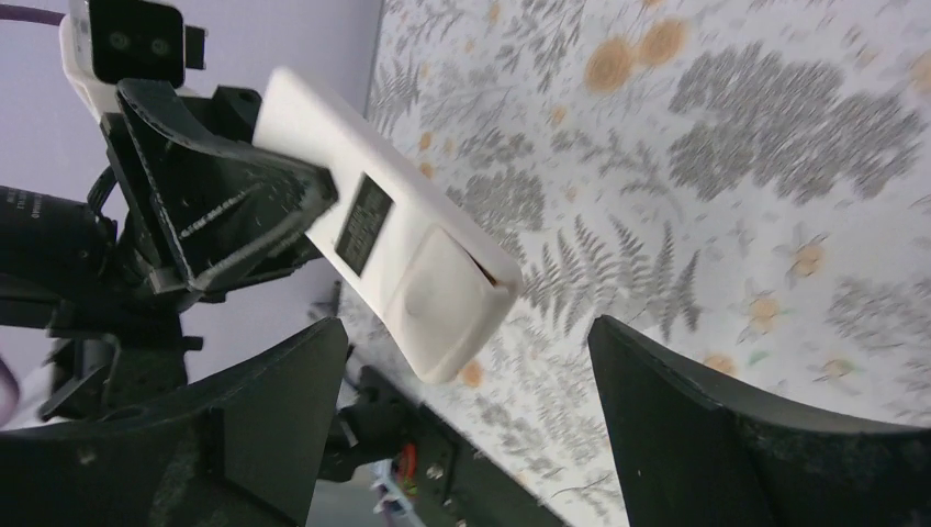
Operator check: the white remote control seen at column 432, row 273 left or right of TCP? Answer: left
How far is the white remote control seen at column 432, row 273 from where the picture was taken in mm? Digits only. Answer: 159
